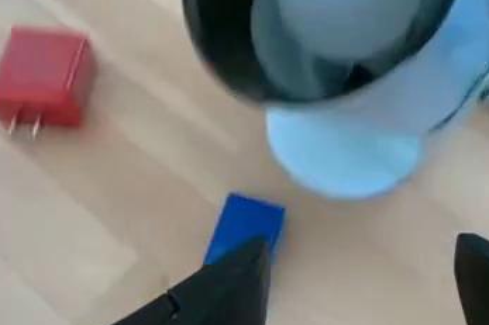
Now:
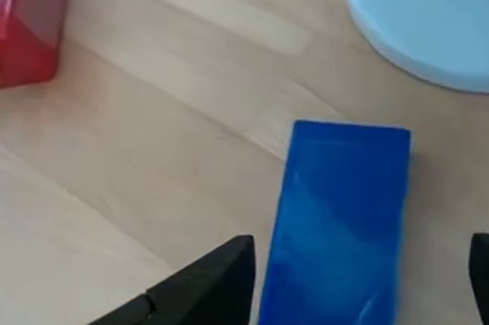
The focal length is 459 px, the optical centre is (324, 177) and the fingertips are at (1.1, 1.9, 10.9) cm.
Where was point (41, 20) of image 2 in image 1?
[79, 93]
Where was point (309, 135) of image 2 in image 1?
[235, 201]
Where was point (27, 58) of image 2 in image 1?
[68, 114]
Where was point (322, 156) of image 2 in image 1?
[241, 212]
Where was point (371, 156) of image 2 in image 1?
[265, 217]
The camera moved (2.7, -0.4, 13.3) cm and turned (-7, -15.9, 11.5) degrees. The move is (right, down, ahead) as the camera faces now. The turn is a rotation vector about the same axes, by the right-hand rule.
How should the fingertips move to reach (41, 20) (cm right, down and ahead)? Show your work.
In image 1: (79, 93)
Lens distortion: small
Without the rotation = (79, 93) rotated by (7, 15.9, -11.5) degrees = (205, 80)
Shift in x = 205 - 41 = 164 px
Pixels from centre = 205 - 324 = -119 px
Depth = (focal length × move right - pixels from centre × move ahead) / shift = (459 × 2.7 - (-119) × 13.3) / 164 = (1239.3 - (-1582.7)) / 164 = 2822 / 164 = 17.2 cm
Right of the camera = (x - centre x) × depth / focal length = (41 - 324) × 17.2 / 459 = -10.6 cm
Down from the camera = (y - centre y) × depth / focal length = (20 - 177) × 17.2 / 459 = -5.9 cm
From the fingertips = (right, down, depth) - fingertips = (-10.6, -5.9, 17.2) - (1.1, 1.9, 10.9) = (-11.7, -7.8, 6.3) cm
Between the fingers? no
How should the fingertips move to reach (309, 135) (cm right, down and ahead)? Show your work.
In image 1: (235, 201)
Lens distortion: small
Without the rotation = (235, 201) rotated by (7, 15.9, -11.5) degrees = (364, 149)
Shift in x = 364 - 309 = 55 px
Pixels from centre = 364 - 324 = 40 px
Depth = (focal length × move right - pixels from centre × move ahead) / shift = (459 × 2.7 - 40 × 13.3) / 55 = (1239.3 - 532) / 55 = 707.3 / 55 = 12.9 cm
Right of the camera = (x - centre x) × depth / focal length = (309 - 324) × 12.9 / 459 = -0.4 cm
Down from the camera = (y - centre y) × depth / focal length = (135 - 177) × 12.9 / 459 = -1.2 cm
From the fingertips = (right, down, depth) - fingertips = (-0.4, -1.2, 12.9) - (1.1, 1.9, 10.9) = (-1.5, -3.1, 2.0) cm
Between the fingers? no
